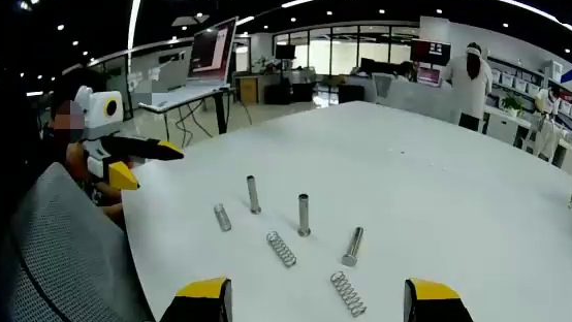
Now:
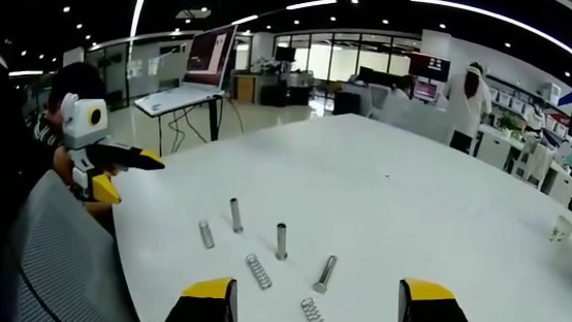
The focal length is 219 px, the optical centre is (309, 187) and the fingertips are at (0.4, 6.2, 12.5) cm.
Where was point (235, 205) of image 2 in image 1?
[252, 184]
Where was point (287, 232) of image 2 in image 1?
[308, 207]
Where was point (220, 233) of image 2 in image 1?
[237, 216]
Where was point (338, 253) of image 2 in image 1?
[363, 225]
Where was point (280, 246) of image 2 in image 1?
[302, 221]
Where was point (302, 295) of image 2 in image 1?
[330, 270]
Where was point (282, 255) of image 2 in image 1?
[305, 231]
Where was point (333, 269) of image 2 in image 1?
[361, 241]
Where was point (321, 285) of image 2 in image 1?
[351, 257]
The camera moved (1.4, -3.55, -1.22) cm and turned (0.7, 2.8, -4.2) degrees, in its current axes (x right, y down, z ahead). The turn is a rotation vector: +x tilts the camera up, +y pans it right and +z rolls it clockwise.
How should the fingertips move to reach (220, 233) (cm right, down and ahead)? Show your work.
Same point in image 1: (237, 216)
Lens distortion: too large to triangulate
Estimated depth ≈ 32.3 cm
Right of the camera ≈ -14.3 cm
Down from the camera ≈ 7.5 cm
From the fingertips = (right, down, depth) - fingertips = (-14.3, 7.5, 32.3) - (0.4, 6.2, 12.5) = (-14.7, 1.3, 19.8) cm
If I closed now, would that point be between the fingertips? no
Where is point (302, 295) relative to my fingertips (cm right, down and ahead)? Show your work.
Same point in image 1: (330, 270)
Lens distortion: too large to triangulate
Estimated depth ≈ 24.6 cm
Right of the camera ≈ -1.0 cm
Down from the camera ≈ 13.4 cm
From the fingertips = (right, down, depth) - fingertips = (-1.0, 13.4, 24.6) - (0.4, 6.2, 12.5) = (-1.4, 7.2, 12.1) cm
If I closed now, would that point be between the fingertips? no
